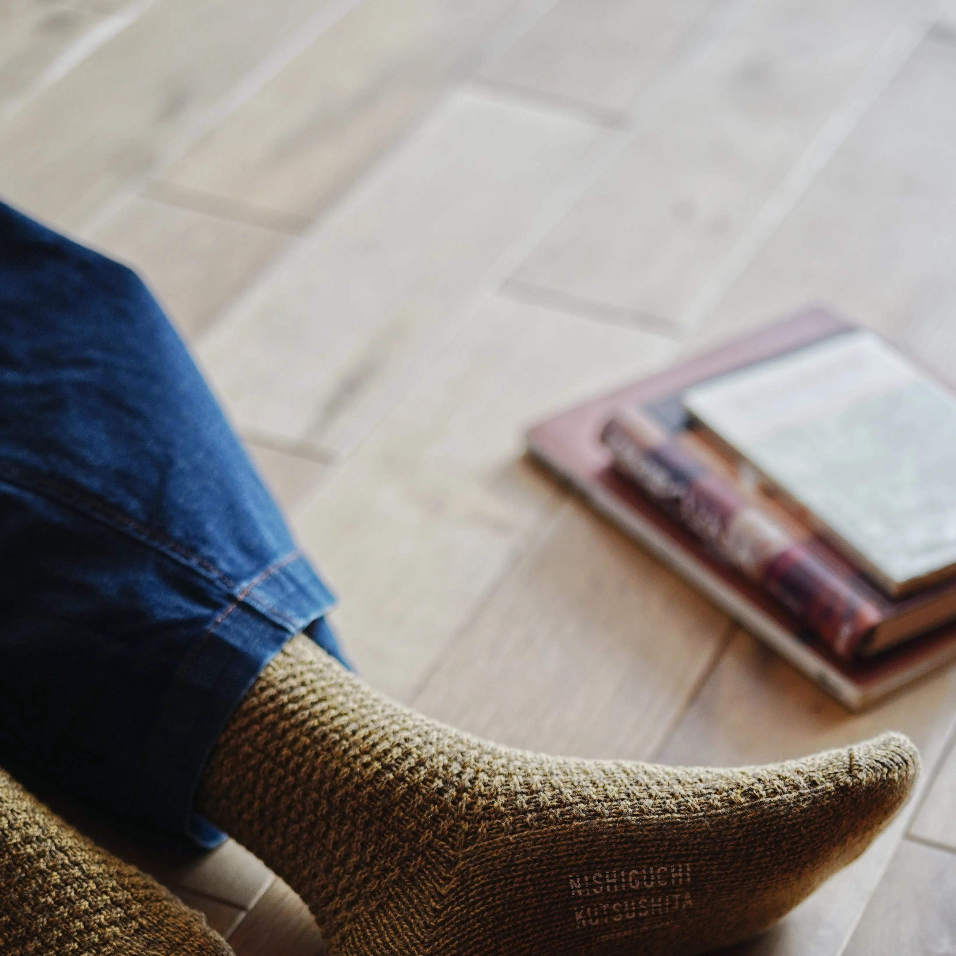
Depth of the mustard knitted sock near (514, 846) from the viewer? 0.858 m
